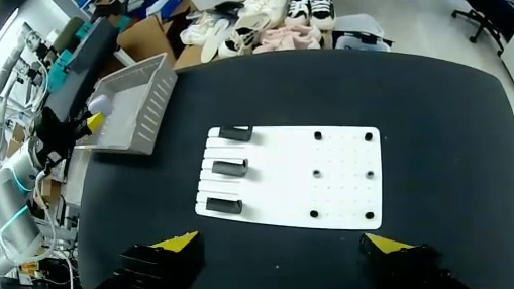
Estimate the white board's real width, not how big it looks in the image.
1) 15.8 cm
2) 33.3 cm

1) 15.8 cm

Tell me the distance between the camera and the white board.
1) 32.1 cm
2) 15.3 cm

1) 32.1 cm

